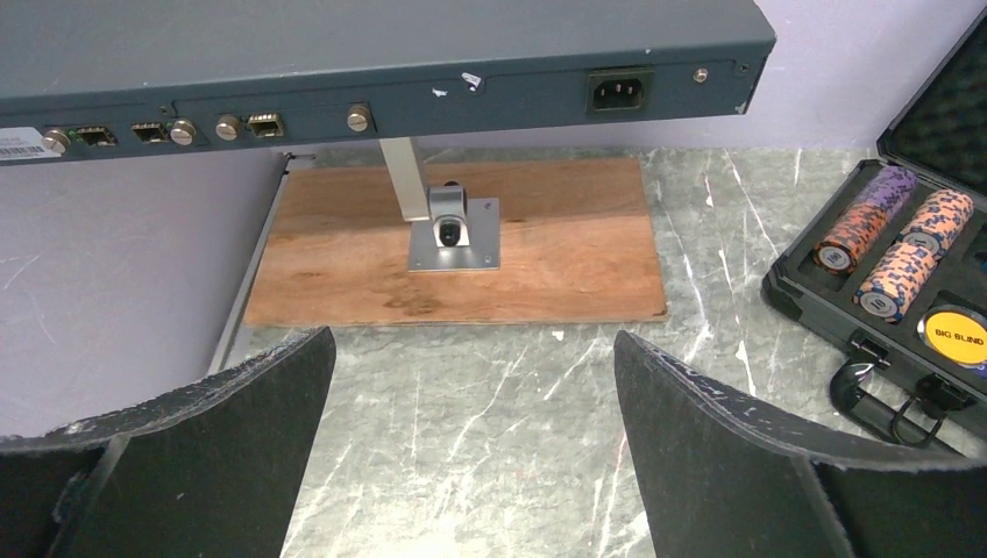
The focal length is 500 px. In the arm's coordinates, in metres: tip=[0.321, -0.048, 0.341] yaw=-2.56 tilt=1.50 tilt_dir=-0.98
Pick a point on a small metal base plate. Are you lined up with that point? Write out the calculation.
Small metal base plate: at (477, 256)
Where the gripper would land, going straight down: (500, 530)
Gap right in the picture ~ -0.024 m
Gap up in the picture ~ 0.269 m
Picture right, in the arm's axes = (cos(yaw), sin(yaw)) = (cos(-2.56), sin(-2.56)) = (-0.836, -0.549)
Picture up, in the arm's axes = (-sin(yaw), cos(yaw)) = (0.549, -0.836)
Move = gap right * picture right + gap up * picture up = -0.024 * (-0.836, -0.549) + 0.269 * (0.549, -0.836) = (0.168, -0.212) m
Target = tip + move = (0.321, -0.048) + (0.168, -0.212) = (0.489, -0.260) m
Length of the move = sqrt(0.168**2 + (-0.212)**2) = 0.270 m
Lined up (within 0.02 m)? 0.270 >= 0.02, so no
